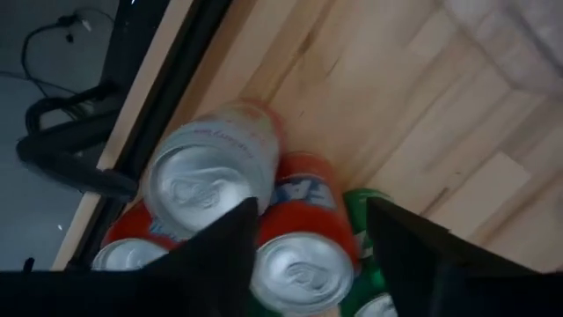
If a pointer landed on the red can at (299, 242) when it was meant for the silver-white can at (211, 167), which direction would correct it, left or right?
Left
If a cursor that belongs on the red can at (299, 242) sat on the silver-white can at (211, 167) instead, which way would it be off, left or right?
Left
